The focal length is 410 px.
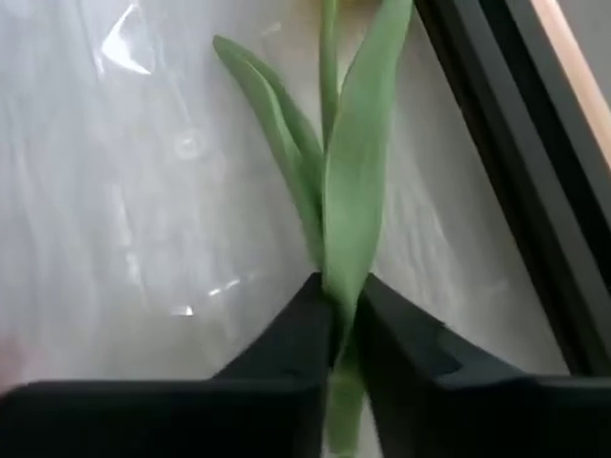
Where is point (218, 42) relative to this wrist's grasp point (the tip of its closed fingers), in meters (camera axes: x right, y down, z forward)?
(-0.036, -0.068, 0.003)

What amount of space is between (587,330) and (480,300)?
2.4cm

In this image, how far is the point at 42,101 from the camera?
0.365 feet

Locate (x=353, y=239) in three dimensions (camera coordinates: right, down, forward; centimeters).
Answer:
(1.1, 0.2, 9.6)

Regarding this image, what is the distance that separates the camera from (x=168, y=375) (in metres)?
0.102

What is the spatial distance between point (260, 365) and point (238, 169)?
0.195 feet

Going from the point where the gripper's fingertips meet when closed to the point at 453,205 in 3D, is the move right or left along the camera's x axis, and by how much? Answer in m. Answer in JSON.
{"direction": "right", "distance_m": 0.026}

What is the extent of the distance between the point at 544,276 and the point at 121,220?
0.107 metres

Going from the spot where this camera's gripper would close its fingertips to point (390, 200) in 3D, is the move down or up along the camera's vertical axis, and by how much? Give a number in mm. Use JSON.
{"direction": "up", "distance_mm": 25}

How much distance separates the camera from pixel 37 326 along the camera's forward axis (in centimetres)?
10.4

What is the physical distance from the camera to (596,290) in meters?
0.093

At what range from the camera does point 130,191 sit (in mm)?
108

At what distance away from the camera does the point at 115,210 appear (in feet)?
0.351

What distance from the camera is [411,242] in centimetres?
10.4

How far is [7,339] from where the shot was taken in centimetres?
10.4

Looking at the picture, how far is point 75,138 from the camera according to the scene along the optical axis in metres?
0.110

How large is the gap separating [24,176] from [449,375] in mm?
113

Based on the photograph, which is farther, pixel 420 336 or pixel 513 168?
pixel 513 168

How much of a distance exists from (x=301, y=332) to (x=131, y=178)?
0.065m

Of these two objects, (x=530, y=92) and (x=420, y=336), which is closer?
(x=420, y=336)

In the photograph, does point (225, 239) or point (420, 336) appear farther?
point (225, 239)

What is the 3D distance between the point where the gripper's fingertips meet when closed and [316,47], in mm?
67

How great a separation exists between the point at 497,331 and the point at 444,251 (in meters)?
0.023

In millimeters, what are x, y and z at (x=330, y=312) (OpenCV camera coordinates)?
(5, 17, 82)

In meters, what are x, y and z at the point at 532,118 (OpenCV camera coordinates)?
(0.055, -0.027, 0.098)
